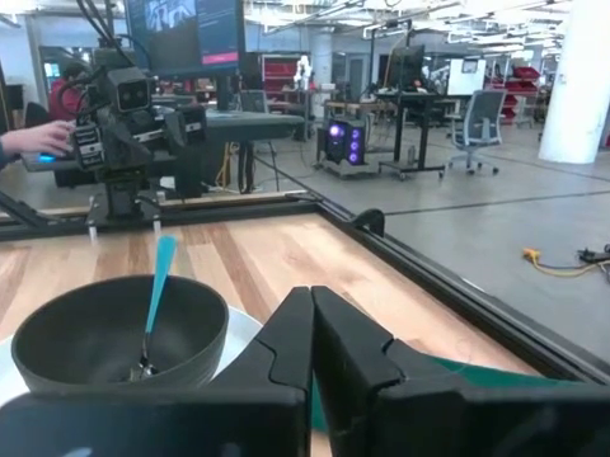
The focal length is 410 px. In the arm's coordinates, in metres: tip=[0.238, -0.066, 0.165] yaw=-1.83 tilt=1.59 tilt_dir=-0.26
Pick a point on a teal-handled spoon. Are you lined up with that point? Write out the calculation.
Teal-handled spoon: at (158, 286)
Spot straight below the gripper: below the image
Offset right in the image ~ -0.102 m
Offset up in the image ~ 0.221 m
Image right, in the arm's axes = (cos(yaw), sin(yaw)) = (cos(-1.83), sin(-1.83)) = (-0.256, -0.967)
Image up, in the arm's axes = (-sin(yaw), cos(yaw)) = (0.967, -0.256)
Move = offset right * image right + offset up * image up = -0.102 * (-0.256, -0.967) + 0.221 * (0.967, -0.256) = (0.240, 0.042) m
Target = tip + move = (0.238, -0.066) + (0.240, 0.042) = (0.478, -0.024) m
Distance to move = sqrt(0.240**2 + 0.042**2) = 0.244 m
Lined up (within 0.02 m)? 0.244 >= 0.02, so no
